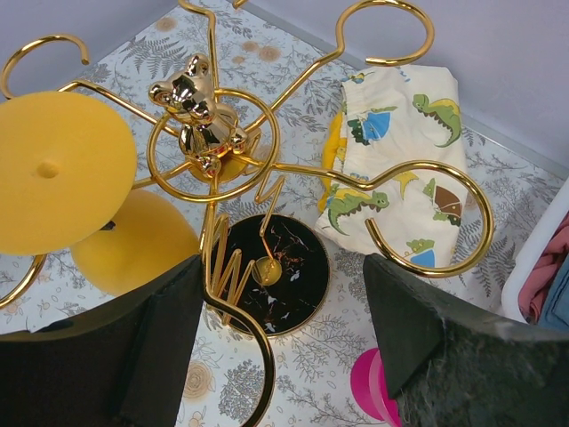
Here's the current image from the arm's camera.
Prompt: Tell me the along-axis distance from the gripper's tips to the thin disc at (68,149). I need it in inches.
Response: 1.4 inches or so.

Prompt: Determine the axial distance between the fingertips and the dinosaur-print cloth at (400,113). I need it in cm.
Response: Roughly 33.1 centimeters.

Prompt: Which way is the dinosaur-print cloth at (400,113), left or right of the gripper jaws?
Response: Right, that's it.

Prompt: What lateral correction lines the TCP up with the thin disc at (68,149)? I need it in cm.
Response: Estimate: 9.3 centimeters left.

